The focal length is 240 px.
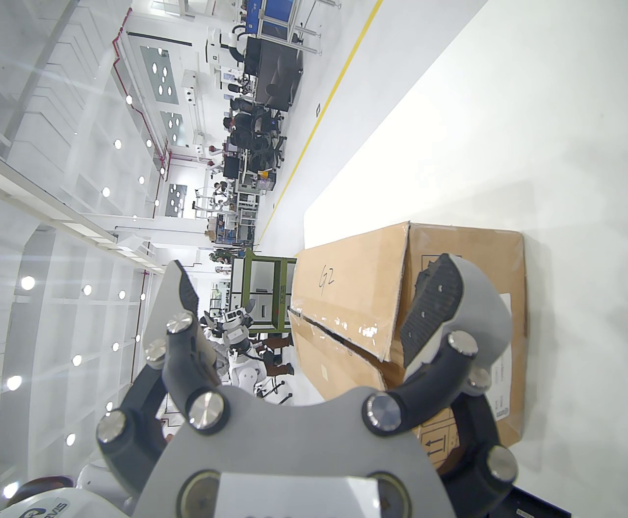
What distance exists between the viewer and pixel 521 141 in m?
0.243

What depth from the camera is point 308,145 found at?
9.971 feet

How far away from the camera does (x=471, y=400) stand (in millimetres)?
68

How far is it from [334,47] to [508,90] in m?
2.937

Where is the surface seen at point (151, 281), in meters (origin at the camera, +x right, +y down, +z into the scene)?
(-4.542, 0.905, 6.783)

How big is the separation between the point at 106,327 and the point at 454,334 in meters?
7.117

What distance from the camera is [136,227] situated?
5.346m

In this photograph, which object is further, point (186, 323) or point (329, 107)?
point (329, 107)

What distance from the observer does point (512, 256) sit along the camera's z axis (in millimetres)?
237

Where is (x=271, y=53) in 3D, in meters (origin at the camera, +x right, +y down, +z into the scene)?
(-0.436, -2.476, 2.821)

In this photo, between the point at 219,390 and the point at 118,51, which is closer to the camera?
the point at 219,390

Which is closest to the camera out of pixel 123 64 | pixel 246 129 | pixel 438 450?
pixel 438 450

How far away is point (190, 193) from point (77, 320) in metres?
3.672

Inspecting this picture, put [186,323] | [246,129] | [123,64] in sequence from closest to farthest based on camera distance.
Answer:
[186,323], [246,129], [123,64]

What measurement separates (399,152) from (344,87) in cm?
225.4

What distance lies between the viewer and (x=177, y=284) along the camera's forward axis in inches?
3.86

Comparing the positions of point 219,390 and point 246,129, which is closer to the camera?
point 219,390

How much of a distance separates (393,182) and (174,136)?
722.0 centimetres

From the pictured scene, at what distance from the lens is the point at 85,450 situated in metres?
4.021

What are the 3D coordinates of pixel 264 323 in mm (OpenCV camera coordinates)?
(-404, 705, 2244)

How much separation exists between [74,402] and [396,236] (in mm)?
6624

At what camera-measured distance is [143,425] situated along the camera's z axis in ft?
0.203

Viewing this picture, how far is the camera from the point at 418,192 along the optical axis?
1.303 ft
